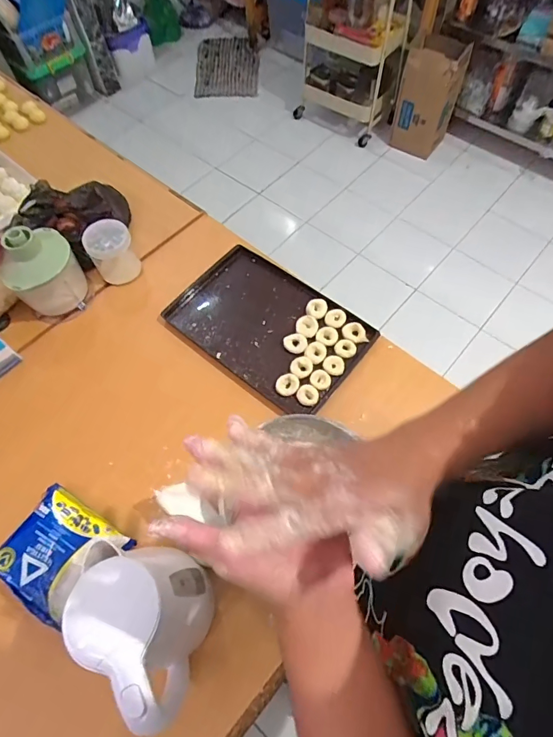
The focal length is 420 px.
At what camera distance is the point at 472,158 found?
1.972 meters

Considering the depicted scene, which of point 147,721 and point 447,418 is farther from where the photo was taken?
point 147,721

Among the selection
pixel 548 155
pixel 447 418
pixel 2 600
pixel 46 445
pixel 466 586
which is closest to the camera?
pixel 466 586

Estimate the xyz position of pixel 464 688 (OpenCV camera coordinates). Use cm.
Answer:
(11.0, 18.8, 24.9)

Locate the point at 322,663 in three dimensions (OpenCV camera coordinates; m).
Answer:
(0.029, 0.186, 0.267)

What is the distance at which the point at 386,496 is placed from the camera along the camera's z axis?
11.09 inches

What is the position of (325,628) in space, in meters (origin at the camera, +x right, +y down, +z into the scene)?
(0.031, 0.166, 0.271)

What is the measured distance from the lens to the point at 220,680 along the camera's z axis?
578mm

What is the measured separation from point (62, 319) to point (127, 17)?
208.2cm

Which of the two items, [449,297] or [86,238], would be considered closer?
[86,238]

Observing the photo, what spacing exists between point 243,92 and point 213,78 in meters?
0.199

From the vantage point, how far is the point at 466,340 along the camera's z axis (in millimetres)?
1753

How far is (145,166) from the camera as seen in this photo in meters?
2.171

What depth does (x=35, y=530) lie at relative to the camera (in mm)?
620

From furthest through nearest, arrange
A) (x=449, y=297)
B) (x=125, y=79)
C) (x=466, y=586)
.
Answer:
(x=125, y=79), (x=449, y=297), (x=466, y=586)

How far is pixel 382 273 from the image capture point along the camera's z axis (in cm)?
176.4

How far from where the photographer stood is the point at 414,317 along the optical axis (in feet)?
5.755

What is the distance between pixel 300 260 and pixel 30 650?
1.674 m

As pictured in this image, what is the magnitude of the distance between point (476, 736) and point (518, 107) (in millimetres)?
2335

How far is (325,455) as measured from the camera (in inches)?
12.26

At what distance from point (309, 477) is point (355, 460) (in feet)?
0.133

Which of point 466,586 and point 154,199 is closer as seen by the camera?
point 466,586

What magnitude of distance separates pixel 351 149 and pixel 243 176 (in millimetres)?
520
